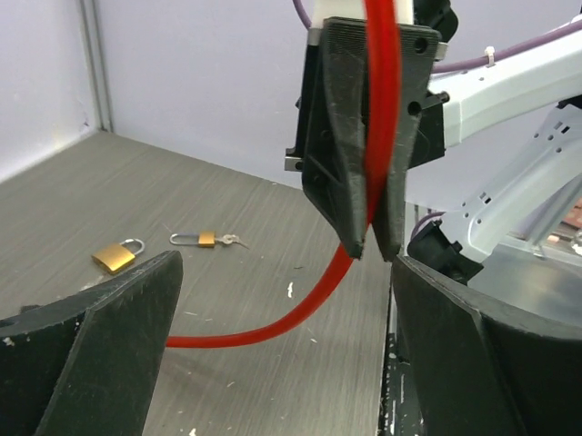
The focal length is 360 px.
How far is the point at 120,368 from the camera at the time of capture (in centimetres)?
9.6

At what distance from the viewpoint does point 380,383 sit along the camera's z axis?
45.1cm

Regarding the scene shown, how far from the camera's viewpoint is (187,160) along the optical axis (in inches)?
31.37

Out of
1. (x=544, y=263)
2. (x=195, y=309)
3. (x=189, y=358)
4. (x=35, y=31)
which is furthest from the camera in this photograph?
(x=544, y=263)

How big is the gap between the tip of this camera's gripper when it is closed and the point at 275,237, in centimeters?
49.2

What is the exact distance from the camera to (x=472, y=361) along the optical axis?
84mm

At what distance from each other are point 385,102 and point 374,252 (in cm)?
52.6

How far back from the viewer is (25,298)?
460 mm

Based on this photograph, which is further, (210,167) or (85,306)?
(210,167)

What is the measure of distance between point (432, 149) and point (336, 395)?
0.306 meters

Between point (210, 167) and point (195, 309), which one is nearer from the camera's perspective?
point (195, 309)

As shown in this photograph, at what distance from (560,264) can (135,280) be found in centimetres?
85.4

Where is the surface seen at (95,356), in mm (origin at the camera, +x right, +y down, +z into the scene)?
(-46, 32, 84)

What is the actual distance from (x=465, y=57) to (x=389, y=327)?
1.550ft

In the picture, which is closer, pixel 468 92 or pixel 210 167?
pixel 468 92

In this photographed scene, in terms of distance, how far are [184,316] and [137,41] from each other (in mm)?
602

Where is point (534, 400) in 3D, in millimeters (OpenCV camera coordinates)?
(44, 33, 64)

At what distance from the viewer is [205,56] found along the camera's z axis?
729mm

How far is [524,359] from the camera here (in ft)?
0.214

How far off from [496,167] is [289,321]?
2.019 feet

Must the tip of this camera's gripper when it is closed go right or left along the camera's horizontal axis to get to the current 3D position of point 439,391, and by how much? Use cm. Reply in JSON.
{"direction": "right", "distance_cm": 4.5}

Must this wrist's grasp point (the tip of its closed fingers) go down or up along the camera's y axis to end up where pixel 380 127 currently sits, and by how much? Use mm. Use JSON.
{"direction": "up", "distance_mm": 59}

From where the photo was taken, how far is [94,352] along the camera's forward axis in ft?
0.271

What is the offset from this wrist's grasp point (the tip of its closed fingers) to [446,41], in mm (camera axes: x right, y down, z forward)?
(124, -158, 129)

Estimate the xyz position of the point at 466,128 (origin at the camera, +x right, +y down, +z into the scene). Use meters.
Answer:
(0.158, -0.082, 0.319)

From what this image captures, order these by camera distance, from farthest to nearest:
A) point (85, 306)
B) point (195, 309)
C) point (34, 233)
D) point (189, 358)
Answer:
point (34, 233) → point (195, 309) → point (189, 358) → point (85, 306)

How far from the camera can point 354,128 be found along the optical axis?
0.183m
